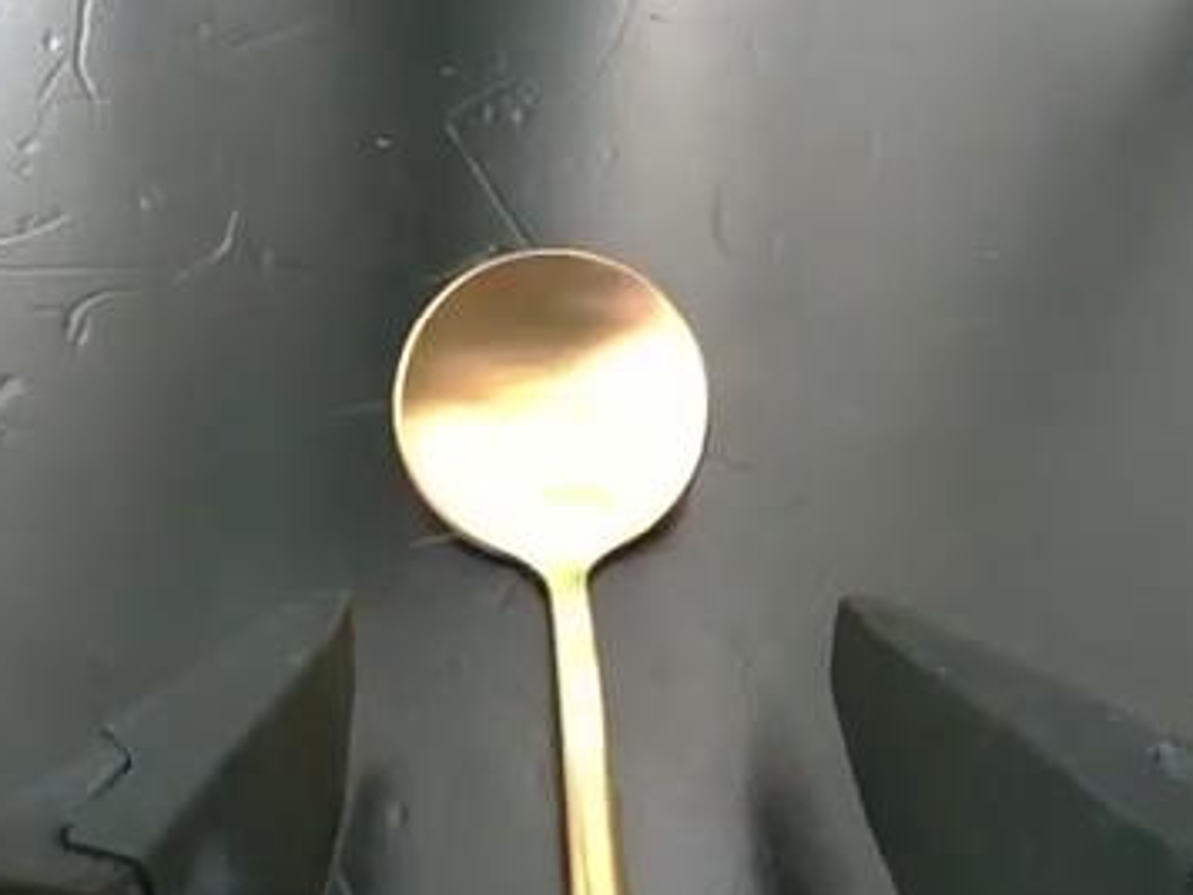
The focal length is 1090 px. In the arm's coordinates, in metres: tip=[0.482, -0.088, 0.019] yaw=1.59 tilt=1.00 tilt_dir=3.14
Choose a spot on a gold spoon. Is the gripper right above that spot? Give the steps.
Gold spoon: at (557, 474)
Going straight down, the gripper lands at: (586, 698)
Offset right in the image ≈ -0.002 m
Offset up in the image ≈ 0.029 m
Image right, in the arm's axes = (cos(yaw), sin(yaw)) = (cos(1.59), sin(1.59)) = (-0.019, 1.000)
Image up, in the arm's axes = (-sin(yaw), cos(yaw)) = (-1.000, -0.019)
Move = offset right × image right + offset up × image up = -0.002 × (-0.019, 1.000) + 0.029 × (-1.000, -0.019) = (-0.029, -0.003) m
Target = tip + move = (0.482, -0.088) + (-0.029, -0.003) = (0.453, -0.091) m
Length of the move = √((-0.029)² + (-0.003)²) = 0.029 m
Lined up (within 0.02 m)? 0.029 ≥ 0.02, so no
